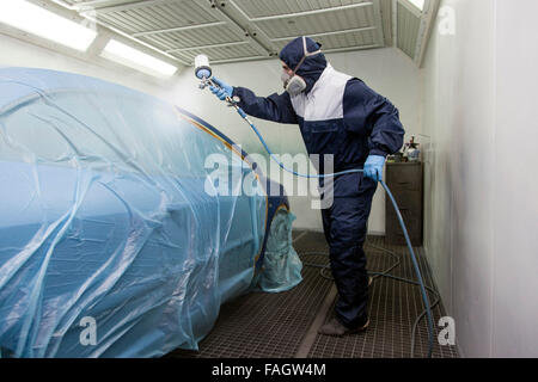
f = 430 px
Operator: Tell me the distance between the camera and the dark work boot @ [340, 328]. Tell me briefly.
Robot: I'd say 2.51 m.
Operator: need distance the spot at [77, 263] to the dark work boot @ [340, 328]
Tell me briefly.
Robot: Roughly 1.55 m in a straight line.
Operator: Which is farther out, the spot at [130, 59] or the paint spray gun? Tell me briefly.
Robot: The spot at [130, 59], it's more distant.
